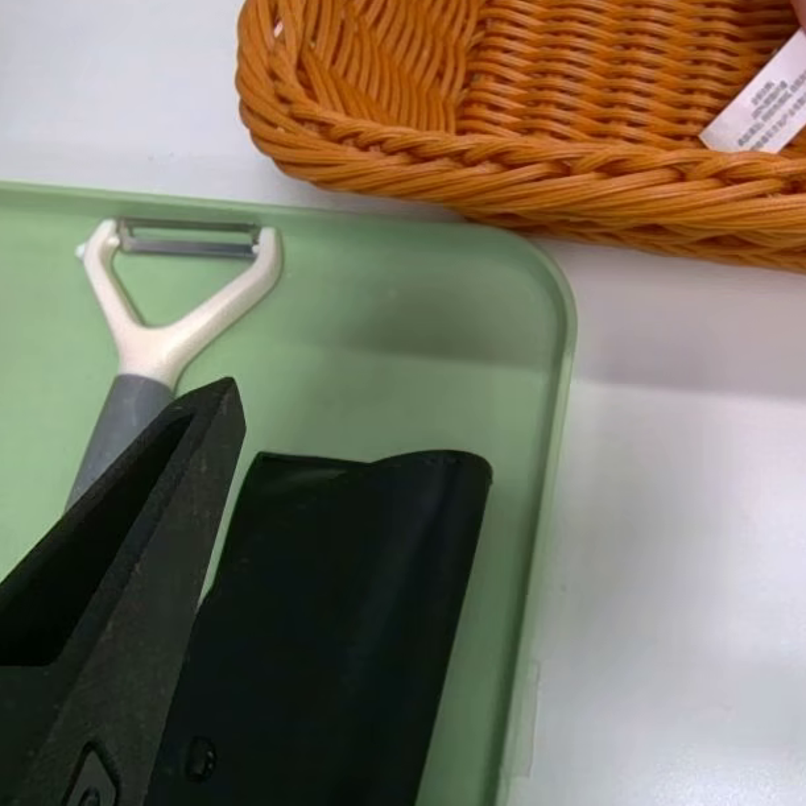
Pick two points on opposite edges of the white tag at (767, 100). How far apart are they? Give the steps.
Physical size ≈ 2.1 cm
Edge pixels: (748, 83), (800, 130)
Apparent size = √((800 - 748)² + (130 - 83)²) = 70 px
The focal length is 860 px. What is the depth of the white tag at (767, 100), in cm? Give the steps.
Distance from the camera = focal length × physical size / apparent size = 860 × 2.1 / 70 = 25.8 cm
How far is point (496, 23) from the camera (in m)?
0.29
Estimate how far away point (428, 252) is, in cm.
28.5
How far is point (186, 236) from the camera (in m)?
0.30
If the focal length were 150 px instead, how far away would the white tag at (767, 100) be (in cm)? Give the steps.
Distance from the camera = focal length × physical size / apparent size = 150 × 2.1 / 70 = 4.5 cm
